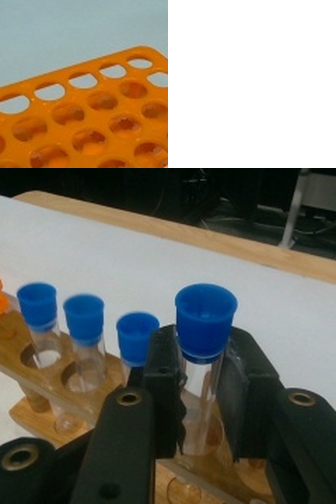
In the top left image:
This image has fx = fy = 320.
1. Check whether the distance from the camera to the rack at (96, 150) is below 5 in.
no
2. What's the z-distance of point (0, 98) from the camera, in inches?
7 in
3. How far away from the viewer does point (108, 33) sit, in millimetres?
341 mm
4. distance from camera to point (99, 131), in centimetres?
17 cm
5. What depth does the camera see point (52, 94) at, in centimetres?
22 cm
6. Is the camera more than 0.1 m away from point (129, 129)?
yes
